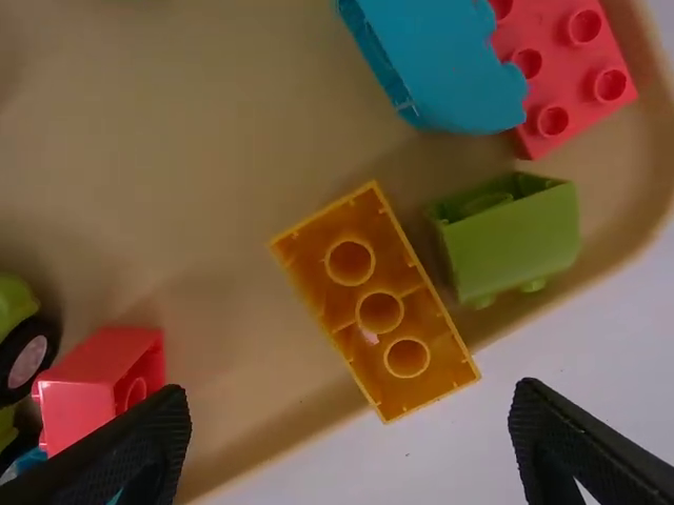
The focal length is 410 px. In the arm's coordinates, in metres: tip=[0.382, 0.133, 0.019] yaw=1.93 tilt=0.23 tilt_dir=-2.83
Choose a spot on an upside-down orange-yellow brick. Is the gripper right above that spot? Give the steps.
Upside-down orange-yellow brick: pixel (376, 305)
Spot straight below the gripper: (347, 362)
Gap right in the image ≈ 0.008 m
Gap up in the image ≈ 0.015 m
Image right, in the arm's axes = (cos(yaw), sin(yaw)) = (cos(1.93), sin(1.93)) = (-0.352, 0.936)
Image up, in the arm's axes = (-sin(yaw), cos(yaw)) = (-0.936, -0.352)
Move = gap right · image right + gap up · image up = 0.008 · (-0.352, 0.936) + 0.015 · (-0.936, -0.352) = (-0.017, 0.002) m
Goal = tip + move = (0.382, 0.133) + (-0.017, 0.002) = (0.365, 0.135) m
Length of the move = √((-0.017)² + 0.002²) = 0.017 m
Lined up (within 0.02 m)? 0.017 < 0.02, so yes
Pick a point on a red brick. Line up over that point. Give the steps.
Red brick: pixel (569, 63)
Spot straight below the gripper: (347, 362)
Gap right in the image ≈ 0.058 m
Gap up in the image ≈ 0.080 m
Image right, in the arm's axes = (cos(yaw), sin(yaw)) = (cos(1.93), sin(1.93)) = (-0.352, 0.936)
Image up, in the arm's axes = (-sin(yaw), cos(yaw)) = (-0.936, -0.352)
Move = gap right · image right + gap up · image up = 0.058 · (-0.352, 0.936) + 0.080 · (-0.936, -0.352) = (-0.095, 0.026) m
Goal = tip + move = (0.382, 0.133) + (-0.095, 0.026) = (0.287, 0.159) m
Length of the move = √((-0.095)² + 0.026²) = 0.098 m
Already lined up (within 0.02 m)? 0.098 ≥ 0.02, so no
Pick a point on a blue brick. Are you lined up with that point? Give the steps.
Blue brick: pixel (442, 63)
Spot straight below the gripper: (347, 362)
Gap right in the image ≈ 0.021 m
Gap up in the image ≈ 0.075 m
Image right, in the arm's axes = (cos(yaw), sin(yaw)) = (cos(1.93), sin(1.93)) = (-0.352, 0.936)
Image up, in the arm's axes = (-sin(yaw), cos(yaw)) = (-0.936, -0.352)
Move = gap right · image right + gap up · image up = 0.021 · (-0.352, 0.936) + 0.075 · (-0.936, -0.352) = (-0.078, -0.007) m
Goal = tip + move = (0.382, 0.133) + (-0.078, -0.007) = (0.304, 0.126) m
Length of the move = √((-0.078)² + (-0.007)²) = 0.078 m
Lined up (within 0.02 m)? 0.078 ≥ 0.02, so no
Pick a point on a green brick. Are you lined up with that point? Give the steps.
Green brick: pixel (511, 237)
Spot straight below the gripper: (347, 362)
Gap right in the image ≈ 0.039 m
Gap up in the image ≈ 0.036 m
Image right, in the arm's axes = (cos(yaw), sin(yaw)) = (cos(1.93), sin(1.93)) = (-0.352, 0.936)
Image up, in the arm's axes = (-sin(yaw), cos(yaw)) = (-0.936, -0.352)
Move = gap right · image right + gap up · image up = 0.039 · (-0.352, 0.936) + 0.036 · (-0.936, -0.352) = (-0.047, 0.024) m
Goal = tip + move = (0.382, 0.133) + (-0.047, 0.024) = (0.335, 0.157) m
Length of the move = √((-0.047)² + 0.024²) = 0.053 m
Lined up (within 0.02 m)? 0.053 ≥ 0.02, so no
